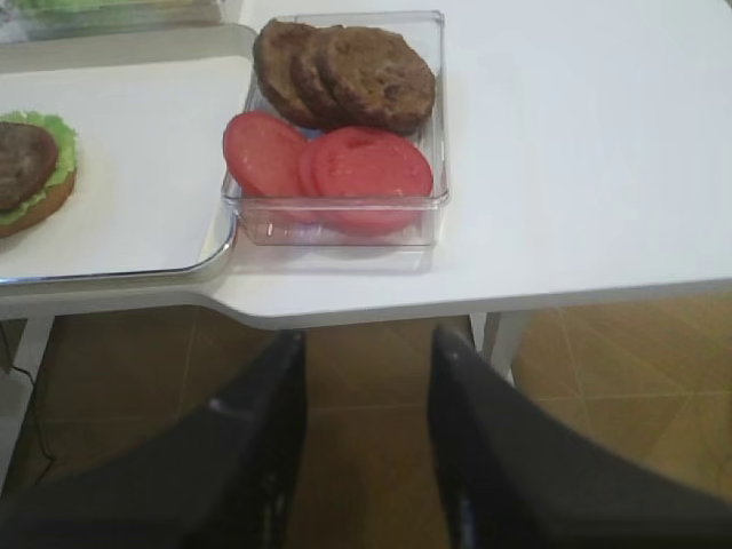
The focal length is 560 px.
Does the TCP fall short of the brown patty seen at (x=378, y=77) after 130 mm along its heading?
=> Yes.
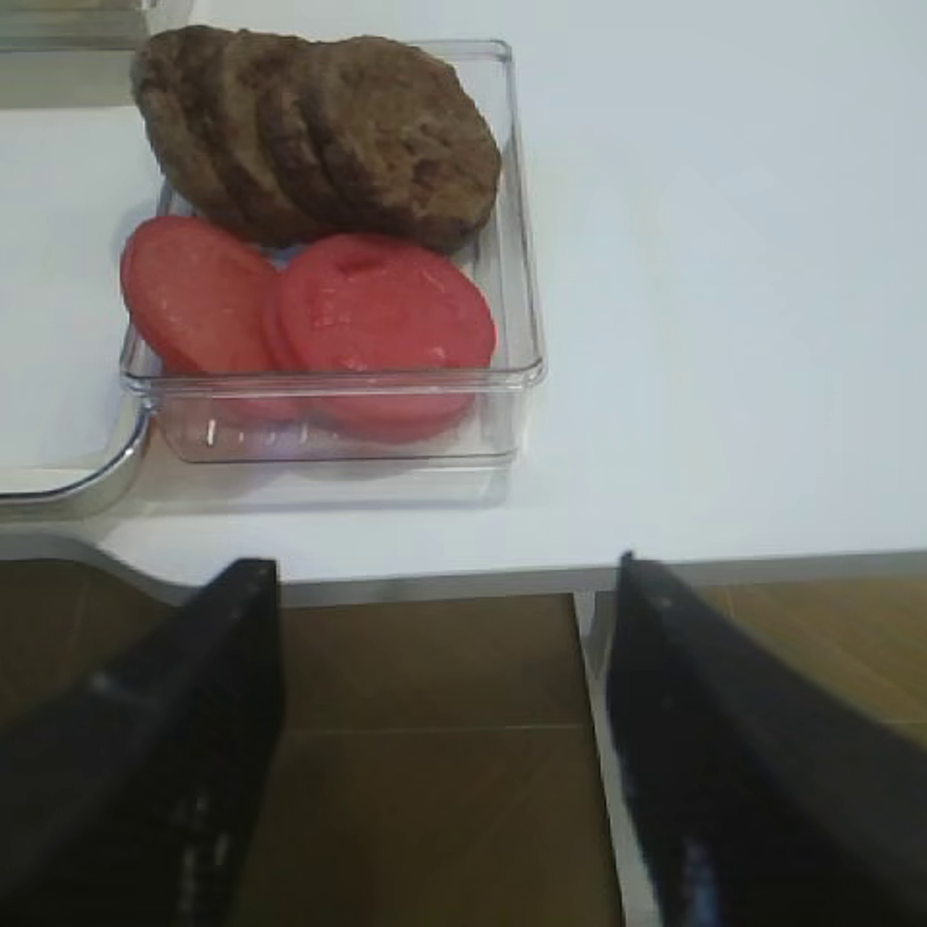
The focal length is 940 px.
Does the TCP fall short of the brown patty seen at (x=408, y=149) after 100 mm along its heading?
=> Yes.
